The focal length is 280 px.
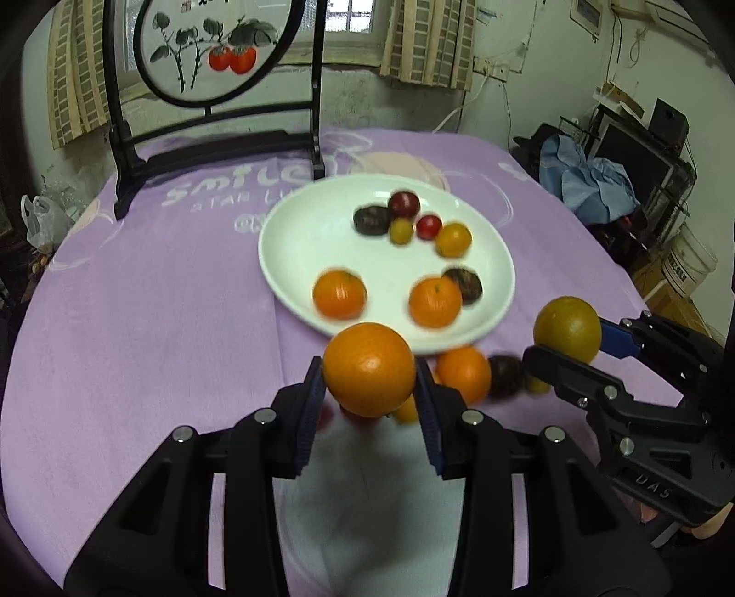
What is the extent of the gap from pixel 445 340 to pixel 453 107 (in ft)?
3.762

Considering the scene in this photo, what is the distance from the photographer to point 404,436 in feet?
0.590

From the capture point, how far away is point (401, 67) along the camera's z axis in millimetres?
664

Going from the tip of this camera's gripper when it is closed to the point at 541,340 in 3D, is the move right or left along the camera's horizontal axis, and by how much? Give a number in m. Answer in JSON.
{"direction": "right", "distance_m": 0.085}

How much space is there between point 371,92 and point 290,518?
1165 millimetres

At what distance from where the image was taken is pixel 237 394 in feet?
0.606

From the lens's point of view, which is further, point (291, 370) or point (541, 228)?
point (541, 228)

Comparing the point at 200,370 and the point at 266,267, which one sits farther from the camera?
the point at 266,267

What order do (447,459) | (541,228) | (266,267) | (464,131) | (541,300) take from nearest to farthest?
(447,459) → (266,267) → (541,300) → (541,228) → (464,131)

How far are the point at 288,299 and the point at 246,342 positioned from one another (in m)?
0.054

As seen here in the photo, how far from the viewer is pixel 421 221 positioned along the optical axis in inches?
11.89

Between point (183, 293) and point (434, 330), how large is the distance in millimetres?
237

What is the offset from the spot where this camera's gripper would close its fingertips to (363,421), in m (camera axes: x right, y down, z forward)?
(-0.002, 0.057, 0.054)

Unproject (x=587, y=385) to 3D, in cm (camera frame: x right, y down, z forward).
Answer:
(9.5, 4.1, 8.9)

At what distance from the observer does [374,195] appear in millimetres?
349

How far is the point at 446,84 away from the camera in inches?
29.61

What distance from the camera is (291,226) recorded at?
0.953ft

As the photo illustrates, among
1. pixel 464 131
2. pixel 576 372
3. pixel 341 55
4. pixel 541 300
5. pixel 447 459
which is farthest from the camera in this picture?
pixel 464 131

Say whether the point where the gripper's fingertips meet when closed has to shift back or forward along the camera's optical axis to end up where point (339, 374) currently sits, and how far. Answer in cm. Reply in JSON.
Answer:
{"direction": "back", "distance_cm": 3.0}

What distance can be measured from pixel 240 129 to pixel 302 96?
261 mm

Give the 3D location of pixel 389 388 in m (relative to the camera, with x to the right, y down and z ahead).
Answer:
(0.008, 0.035, 0.099)

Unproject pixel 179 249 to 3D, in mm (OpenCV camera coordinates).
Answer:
(-216, -48, 270)

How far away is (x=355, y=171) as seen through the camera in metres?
0.415

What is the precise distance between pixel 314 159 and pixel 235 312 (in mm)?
271

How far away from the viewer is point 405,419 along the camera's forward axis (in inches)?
6.89

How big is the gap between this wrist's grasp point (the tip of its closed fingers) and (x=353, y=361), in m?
0.032
